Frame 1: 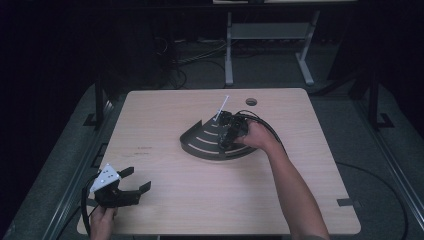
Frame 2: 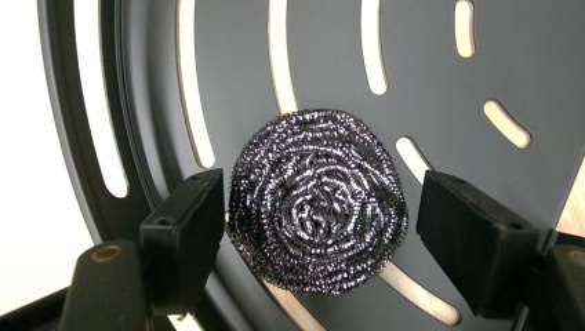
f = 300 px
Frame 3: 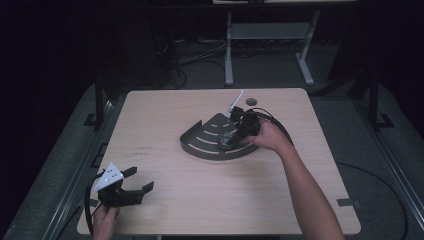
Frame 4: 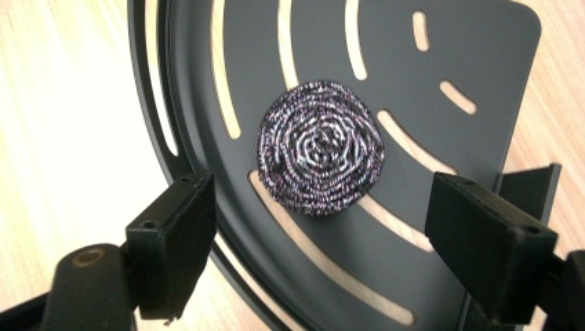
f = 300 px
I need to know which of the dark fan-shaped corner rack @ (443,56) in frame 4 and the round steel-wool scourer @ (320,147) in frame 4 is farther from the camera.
the dark fan-shaped corner rack
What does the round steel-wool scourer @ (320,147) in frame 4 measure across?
6 centimeters
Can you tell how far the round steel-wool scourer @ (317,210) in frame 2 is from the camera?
9 centimeters
